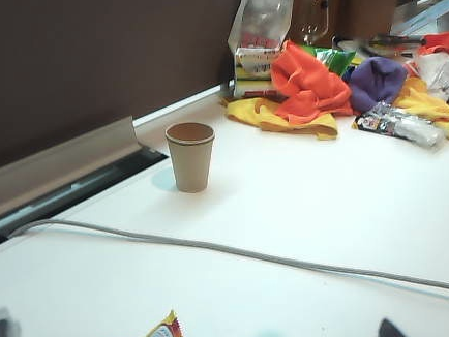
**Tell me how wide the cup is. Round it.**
My estimate is 7 cm.

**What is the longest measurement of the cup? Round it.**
Probably 11 cm.

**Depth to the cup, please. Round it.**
73 cm.

